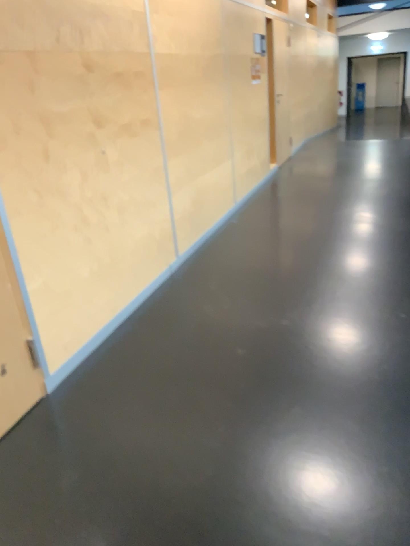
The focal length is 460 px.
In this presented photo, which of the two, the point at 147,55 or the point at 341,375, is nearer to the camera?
the point at 341,375

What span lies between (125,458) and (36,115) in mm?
1538

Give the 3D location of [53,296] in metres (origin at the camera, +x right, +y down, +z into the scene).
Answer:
(-0.74, 0.15, 2.26)

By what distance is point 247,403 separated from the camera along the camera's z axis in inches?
82.2

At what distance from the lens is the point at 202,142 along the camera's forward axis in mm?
3965

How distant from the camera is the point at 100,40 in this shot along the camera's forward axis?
250cm

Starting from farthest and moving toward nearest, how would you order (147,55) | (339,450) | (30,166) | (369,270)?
(369,270) → (147,55) → (30,166) → (339,450)

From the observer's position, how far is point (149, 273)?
3.20 meters

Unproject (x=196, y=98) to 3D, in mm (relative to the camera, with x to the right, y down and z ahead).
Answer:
(-63, -1394, 3783)

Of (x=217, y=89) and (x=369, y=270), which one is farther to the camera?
(x=217, y=89)

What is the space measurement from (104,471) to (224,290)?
1.67 metres

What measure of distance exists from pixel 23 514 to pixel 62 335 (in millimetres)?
888

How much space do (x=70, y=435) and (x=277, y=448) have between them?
90cm

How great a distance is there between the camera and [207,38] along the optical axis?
3.92m

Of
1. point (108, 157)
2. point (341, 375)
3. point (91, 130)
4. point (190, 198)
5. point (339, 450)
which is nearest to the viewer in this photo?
point (339, 450)

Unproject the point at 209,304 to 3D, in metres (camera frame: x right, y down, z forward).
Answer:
(0.03, 0.25, 3.06)

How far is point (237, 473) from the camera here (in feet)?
5.65

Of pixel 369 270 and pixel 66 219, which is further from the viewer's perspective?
pixel 369 270

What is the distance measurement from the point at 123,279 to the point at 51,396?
2.89 ft

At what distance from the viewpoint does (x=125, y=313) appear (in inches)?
116

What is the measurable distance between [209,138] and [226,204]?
81 cm

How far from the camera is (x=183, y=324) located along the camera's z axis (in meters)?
2.86

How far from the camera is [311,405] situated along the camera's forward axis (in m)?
2.03
